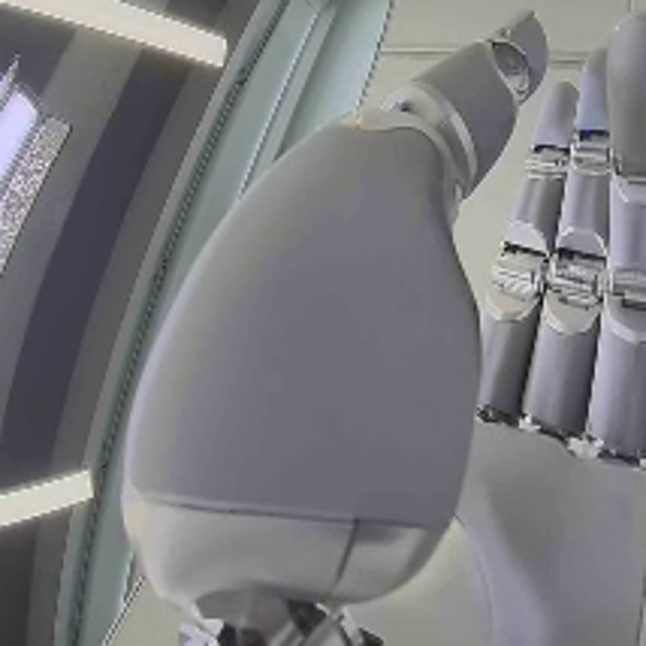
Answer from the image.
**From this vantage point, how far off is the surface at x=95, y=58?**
1.69 m.

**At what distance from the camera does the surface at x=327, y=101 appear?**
1.82 m.

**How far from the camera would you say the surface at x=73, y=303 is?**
2.03 m.

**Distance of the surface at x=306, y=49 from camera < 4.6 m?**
Yep.

